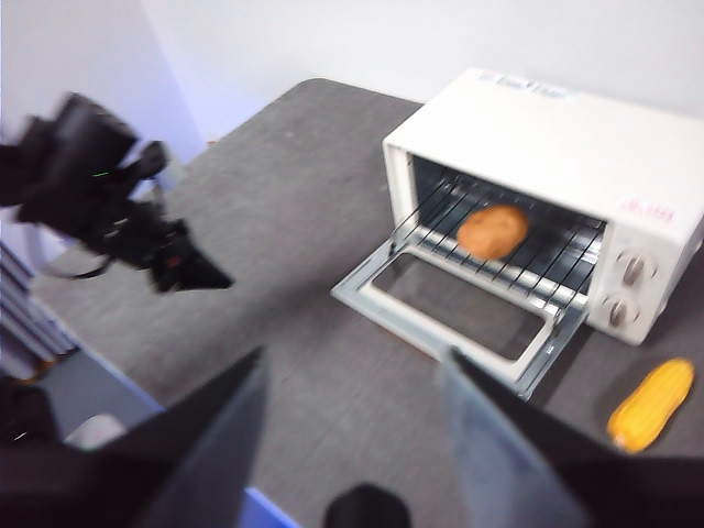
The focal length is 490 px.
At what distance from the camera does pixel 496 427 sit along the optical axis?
93 mm

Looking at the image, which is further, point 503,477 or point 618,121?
point 618,121

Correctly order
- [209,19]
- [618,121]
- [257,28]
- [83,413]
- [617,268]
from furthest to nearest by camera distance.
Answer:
[83,413] > [209,19] > [257,28] > [618,121] > [617,268]

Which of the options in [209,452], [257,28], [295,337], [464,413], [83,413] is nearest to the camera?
[209,452]

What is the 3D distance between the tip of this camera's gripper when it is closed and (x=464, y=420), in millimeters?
35

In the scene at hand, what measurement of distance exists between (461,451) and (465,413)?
0.011 meters

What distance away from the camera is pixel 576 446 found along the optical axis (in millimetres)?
83

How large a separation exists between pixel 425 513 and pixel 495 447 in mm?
486

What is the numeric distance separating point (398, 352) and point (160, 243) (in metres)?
0.330

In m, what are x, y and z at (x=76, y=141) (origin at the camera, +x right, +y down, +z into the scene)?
(-0.244, -0.104, 0.427)

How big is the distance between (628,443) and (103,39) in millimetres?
1571

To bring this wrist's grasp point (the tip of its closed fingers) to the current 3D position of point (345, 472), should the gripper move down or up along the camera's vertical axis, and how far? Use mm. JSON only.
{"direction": "down", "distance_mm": 211}

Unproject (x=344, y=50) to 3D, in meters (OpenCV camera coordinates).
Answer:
(-0.035, -0.471, 1.102)

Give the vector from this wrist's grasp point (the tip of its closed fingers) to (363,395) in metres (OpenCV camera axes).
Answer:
(0.004, 0.141, 0.488)

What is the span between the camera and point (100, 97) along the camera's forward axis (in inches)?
57.64

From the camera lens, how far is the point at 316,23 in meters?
1.104

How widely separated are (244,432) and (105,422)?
2.125 feet

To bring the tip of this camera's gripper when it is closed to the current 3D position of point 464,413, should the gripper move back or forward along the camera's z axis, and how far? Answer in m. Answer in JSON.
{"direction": "back", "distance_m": 0.025}

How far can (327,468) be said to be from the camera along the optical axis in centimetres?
56.6

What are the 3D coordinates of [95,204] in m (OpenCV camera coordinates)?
(-0.243, -0.053, 0.455)

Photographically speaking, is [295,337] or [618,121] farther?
[295,337]

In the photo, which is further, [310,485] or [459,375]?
[310,485]

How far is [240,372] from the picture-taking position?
0.359 feet

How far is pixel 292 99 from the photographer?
3.780 ft

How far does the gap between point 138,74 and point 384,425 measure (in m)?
1.399

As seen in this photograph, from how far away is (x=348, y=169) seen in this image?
37.12 inches

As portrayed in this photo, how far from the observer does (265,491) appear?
55.9cm
